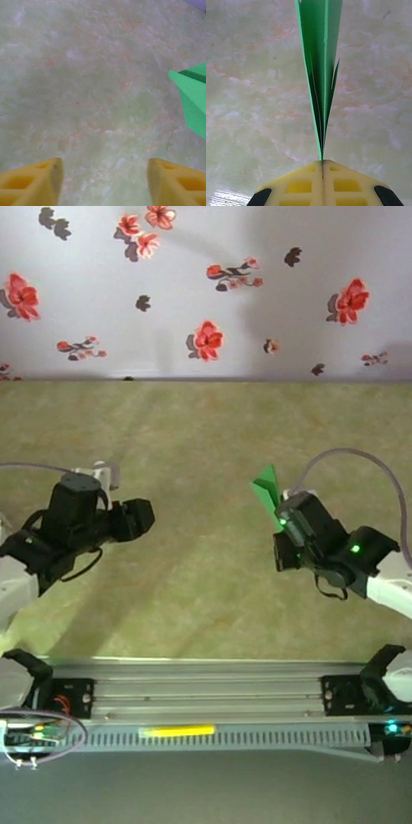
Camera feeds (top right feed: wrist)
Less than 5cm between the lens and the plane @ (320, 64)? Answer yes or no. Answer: no
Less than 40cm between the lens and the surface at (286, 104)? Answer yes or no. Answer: yes
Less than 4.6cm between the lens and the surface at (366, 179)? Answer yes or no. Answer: no
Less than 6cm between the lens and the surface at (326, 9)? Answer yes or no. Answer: no
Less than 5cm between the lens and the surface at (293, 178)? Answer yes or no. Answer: no
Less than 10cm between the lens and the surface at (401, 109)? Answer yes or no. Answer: no
